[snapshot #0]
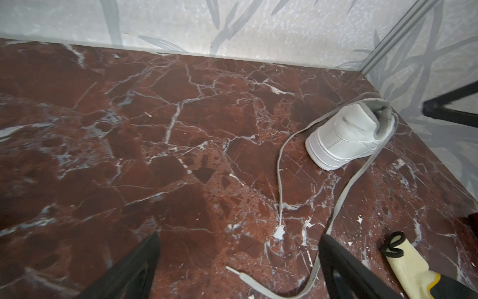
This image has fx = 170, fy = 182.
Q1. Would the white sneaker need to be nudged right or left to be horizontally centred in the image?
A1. left

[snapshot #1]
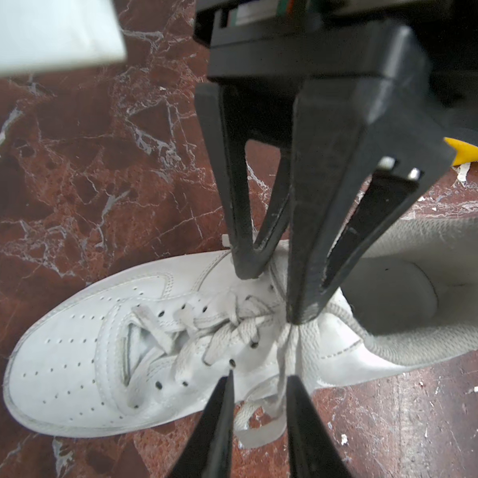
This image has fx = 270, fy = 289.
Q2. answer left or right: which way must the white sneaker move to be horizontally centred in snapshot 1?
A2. right

